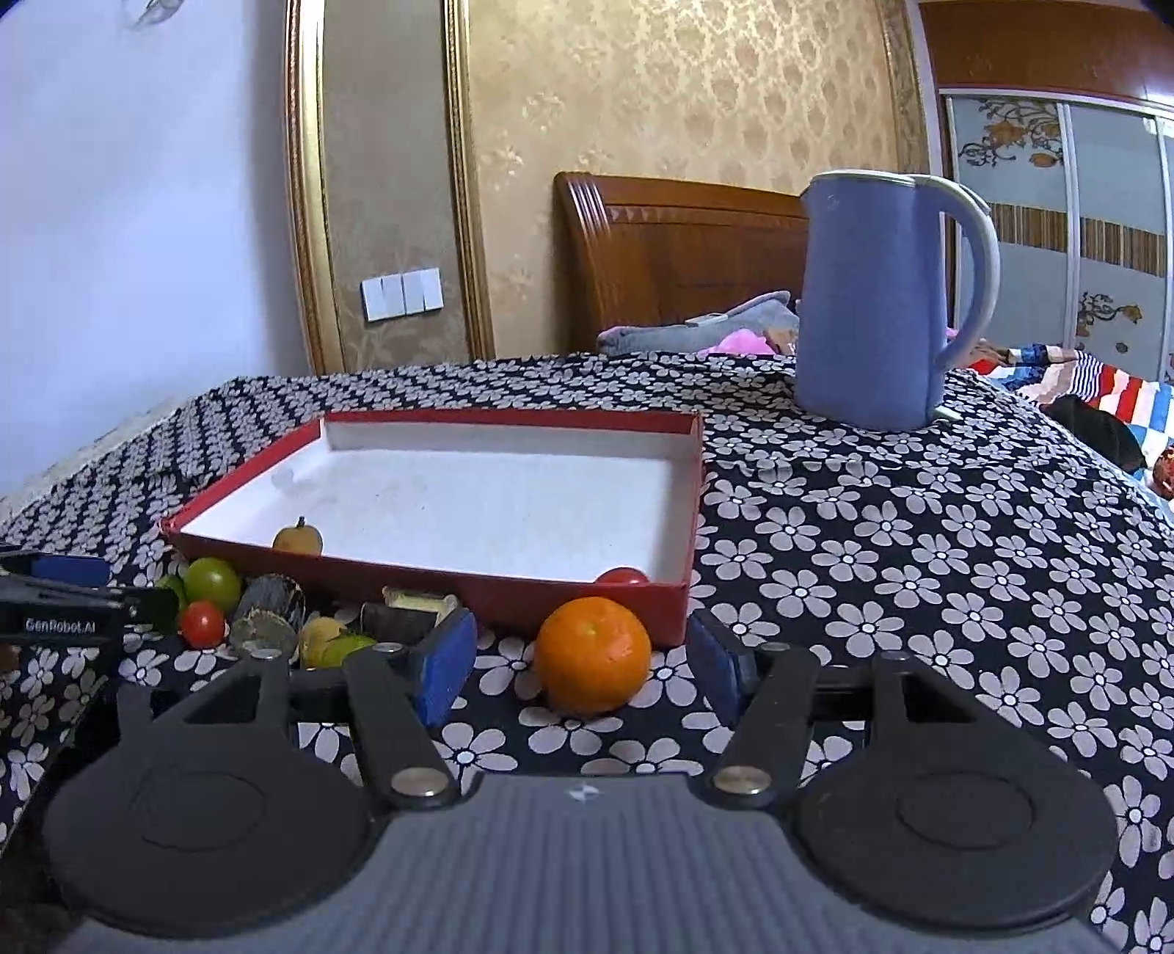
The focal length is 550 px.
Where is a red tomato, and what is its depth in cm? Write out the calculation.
Position in the image: (622, 577)
Endpoints: (600, 575), (646, 575)
Span in pixels = 646 − 600 = 46 px
True span ≈ 2.0 cm
Distance = focal length × true span ÷ span in pixels = 550 × 2.0 ÷ 46 = 23.9 cm
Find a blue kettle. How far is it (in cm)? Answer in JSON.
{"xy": [881, 294], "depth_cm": 39.4}
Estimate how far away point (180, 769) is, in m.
0.05
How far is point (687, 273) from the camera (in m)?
1.38
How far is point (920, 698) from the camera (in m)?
0.07
